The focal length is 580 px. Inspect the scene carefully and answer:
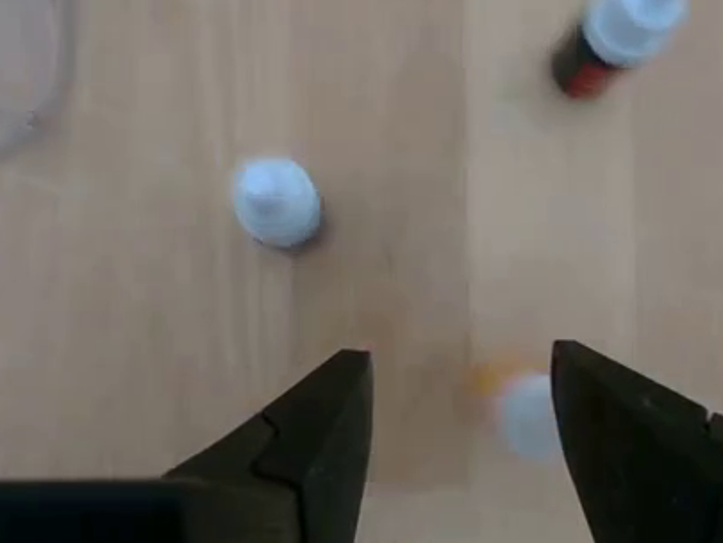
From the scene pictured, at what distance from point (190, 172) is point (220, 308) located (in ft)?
0.12

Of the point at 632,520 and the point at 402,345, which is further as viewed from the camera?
the point at 402,345

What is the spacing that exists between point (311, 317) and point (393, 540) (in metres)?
0.06

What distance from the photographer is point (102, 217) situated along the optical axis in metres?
0.15

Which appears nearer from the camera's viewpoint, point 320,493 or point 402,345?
point 320,493

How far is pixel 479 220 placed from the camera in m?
0.16

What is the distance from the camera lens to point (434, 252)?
15.5 cm

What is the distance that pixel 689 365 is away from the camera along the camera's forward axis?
157 millimetres

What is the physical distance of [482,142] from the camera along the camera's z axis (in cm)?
15.7

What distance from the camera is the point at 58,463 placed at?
0.15 meters

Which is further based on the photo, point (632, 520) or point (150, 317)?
point (150, 317)

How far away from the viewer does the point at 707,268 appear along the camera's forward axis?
0.518 feet

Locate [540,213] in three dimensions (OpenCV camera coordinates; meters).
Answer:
(0.050, -0.016, 0.157)

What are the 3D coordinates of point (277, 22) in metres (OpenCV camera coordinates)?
(-0.022, -0.067, 0.155)

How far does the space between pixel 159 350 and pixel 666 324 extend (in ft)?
0.46

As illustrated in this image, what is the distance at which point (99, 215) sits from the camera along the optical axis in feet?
0.50

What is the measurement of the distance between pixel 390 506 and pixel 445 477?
0.65 inches
